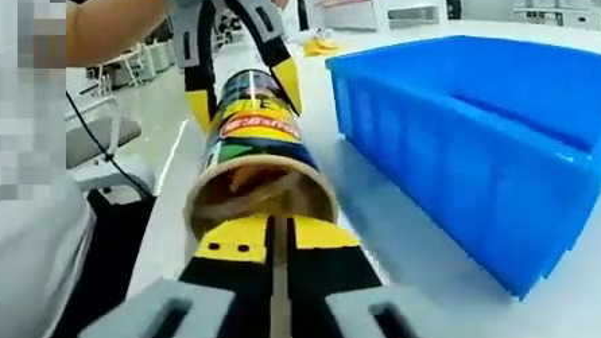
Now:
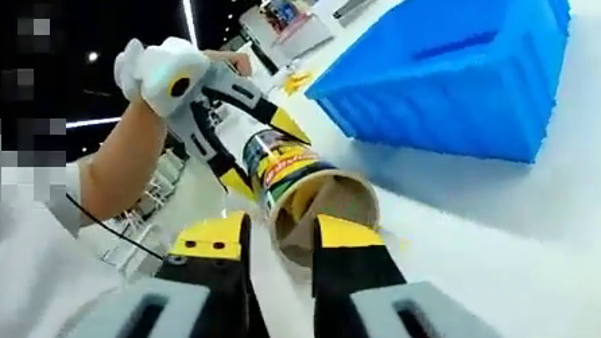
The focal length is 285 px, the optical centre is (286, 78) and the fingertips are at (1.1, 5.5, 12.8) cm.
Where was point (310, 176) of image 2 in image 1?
[276, 157]
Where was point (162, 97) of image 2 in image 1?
out of view
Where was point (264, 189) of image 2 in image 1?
[218, 135]
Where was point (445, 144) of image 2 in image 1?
[441, 212]
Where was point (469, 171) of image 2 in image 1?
[451, 263]
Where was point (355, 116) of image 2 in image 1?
[363, 116]
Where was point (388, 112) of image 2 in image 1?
[404, 136]
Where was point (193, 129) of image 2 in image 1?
[190, 27]
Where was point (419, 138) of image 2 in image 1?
[419, 186]
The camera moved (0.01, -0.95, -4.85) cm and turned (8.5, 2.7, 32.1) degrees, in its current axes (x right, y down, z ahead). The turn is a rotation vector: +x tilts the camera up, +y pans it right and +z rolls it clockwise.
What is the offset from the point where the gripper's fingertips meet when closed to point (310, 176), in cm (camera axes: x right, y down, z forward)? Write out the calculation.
Same point in image 1: (276, 157)
Lens distortion: too large to triangulate
Depth by eye ≈ 15.5 cm
Right of the camera ≈ 1.4 cm
Down from the camera ≈ 5.5 cm
Offset = (right, down, depth) - fingertips = (1.4, 5.5, 15.5) - (1.1, 5.5, 12.8) = (0.3, 0.0, 2.7) cm
Would the fingertips close on that exact spot? no
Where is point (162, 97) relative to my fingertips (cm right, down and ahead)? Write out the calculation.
Same point in image 1: out of view, so can't triangulate
Depth by eye ≈ 24.7 cm
Right of the camera ≈ -11.5 cm
Down from the camera ≈ 1.8 cm
Offset = (right, down, depth) - fingertips = (-11.5, 1.8, 24.7) - (1.1, 5.5, 12.8) = (-12.6, -3.7, 11.9) cm
Would the fingertips close on that exact spot? no
